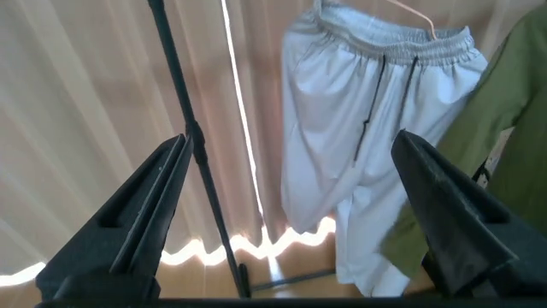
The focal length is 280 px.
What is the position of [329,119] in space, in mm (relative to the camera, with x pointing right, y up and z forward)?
(105, 62, 497)

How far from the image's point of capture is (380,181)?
0.497m

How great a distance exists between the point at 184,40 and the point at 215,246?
813 millimetres

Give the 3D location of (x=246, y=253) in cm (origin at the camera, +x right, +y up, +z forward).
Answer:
(-9.8, -41.4, 115.5)

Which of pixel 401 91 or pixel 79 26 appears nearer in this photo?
pixel 401 91

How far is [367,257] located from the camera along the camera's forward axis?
63.4 cm

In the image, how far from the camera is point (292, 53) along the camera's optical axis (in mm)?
474

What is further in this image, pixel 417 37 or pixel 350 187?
pixel 350 187

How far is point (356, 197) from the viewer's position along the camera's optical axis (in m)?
0.560

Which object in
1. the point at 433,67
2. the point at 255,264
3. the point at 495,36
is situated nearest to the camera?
the point at 433,67

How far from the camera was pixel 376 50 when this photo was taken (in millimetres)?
389

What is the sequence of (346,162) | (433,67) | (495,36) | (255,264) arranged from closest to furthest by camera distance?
1. (433,67)
2. (346,162)
3. (495,36)
4. (255,264)

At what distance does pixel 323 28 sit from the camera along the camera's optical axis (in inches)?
16.95

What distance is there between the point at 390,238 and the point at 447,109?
11.84 inches

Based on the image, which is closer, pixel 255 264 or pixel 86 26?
pixel 86 26

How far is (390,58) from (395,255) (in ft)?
1.290

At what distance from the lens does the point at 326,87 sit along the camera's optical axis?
468 millimetres

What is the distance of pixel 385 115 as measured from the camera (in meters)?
0.424

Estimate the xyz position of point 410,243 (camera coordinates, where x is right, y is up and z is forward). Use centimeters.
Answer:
(26.5, -16.9, 52.1)

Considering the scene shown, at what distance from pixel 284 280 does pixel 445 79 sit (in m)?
0.954

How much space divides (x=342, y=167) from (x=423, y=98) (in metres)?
0.203

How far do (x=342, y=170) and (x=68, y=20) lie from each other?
2.163ft

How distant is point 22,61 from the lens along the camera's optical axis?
64.4 centimetres
